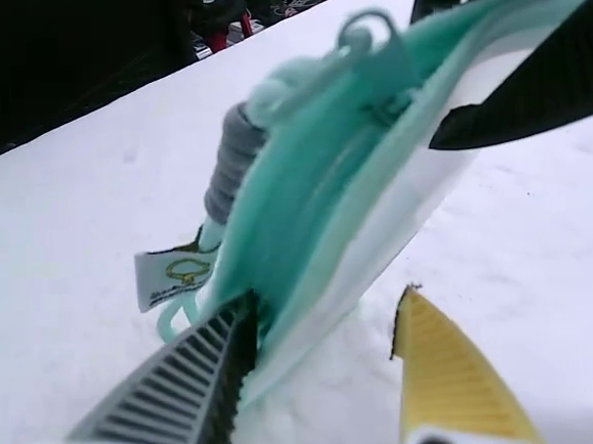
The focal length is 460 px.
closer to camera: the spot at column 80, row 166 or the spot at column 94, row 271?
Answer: the spot at column 94, row 271
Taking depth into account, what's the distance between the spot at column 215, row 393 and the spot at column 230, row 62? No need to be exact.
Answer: 18 in
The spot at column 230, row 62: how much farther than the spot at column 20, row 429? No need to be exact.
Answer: 9 in
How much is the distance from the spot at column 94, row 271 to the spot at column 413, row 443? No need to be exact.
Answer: 12 in
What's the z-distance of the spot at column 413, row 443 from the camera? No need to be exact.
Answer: 3 in
